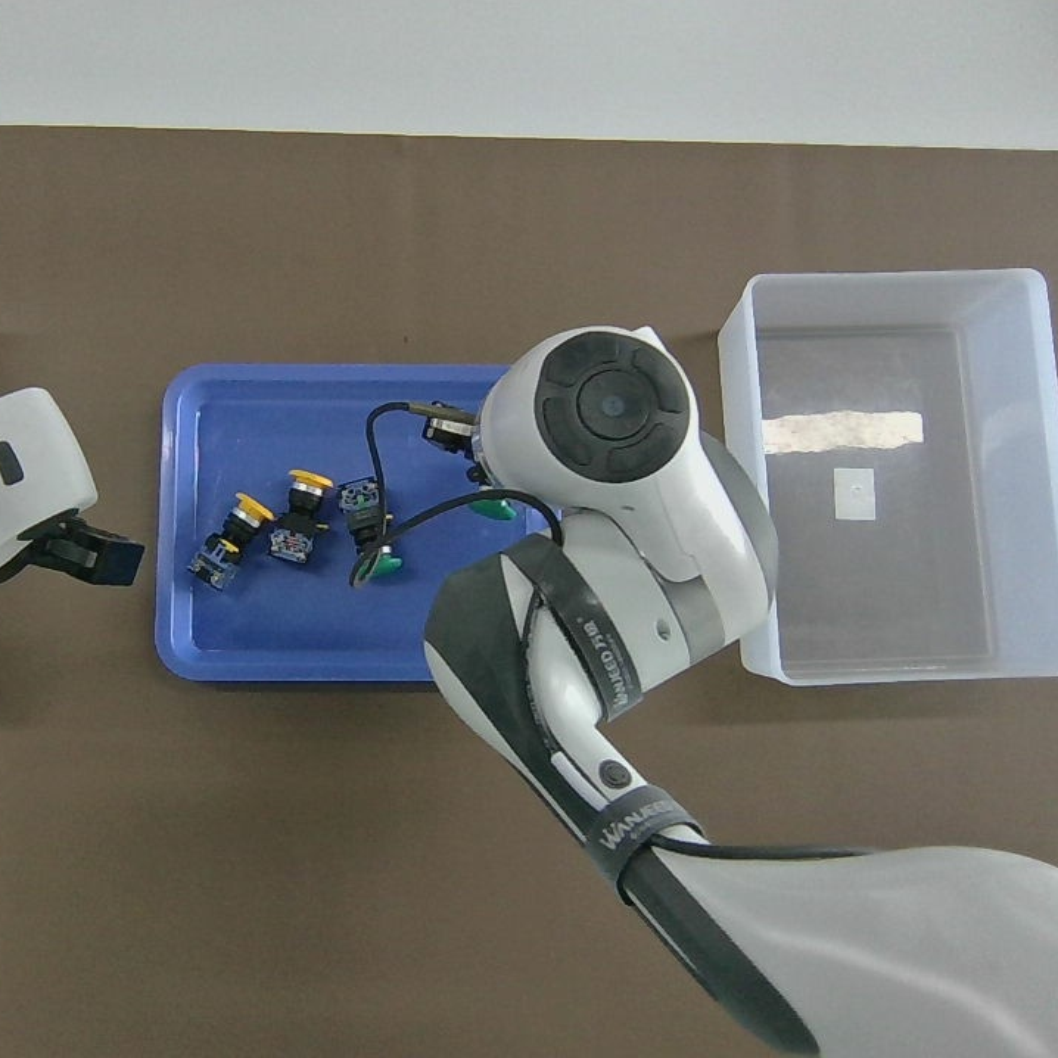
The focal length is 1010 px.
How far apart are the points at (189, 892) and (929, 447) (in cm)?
74.3
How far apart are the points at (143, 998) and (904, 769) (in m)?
0.66
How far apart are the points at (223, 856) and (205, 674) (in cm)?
15.5
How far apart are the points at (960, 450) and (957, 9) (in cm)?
43.4
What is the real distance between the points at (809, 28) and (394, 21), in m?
0.40
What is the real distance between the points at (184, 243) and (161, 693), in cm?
40.4
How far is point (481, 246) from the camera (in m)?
0.92
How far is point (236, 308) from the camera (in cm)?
90.0
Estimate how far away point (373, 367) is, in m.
0.89
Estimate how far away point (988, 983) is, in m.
0.34
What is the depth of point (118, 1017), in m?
0.82
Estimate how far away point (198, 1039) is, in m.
0.82
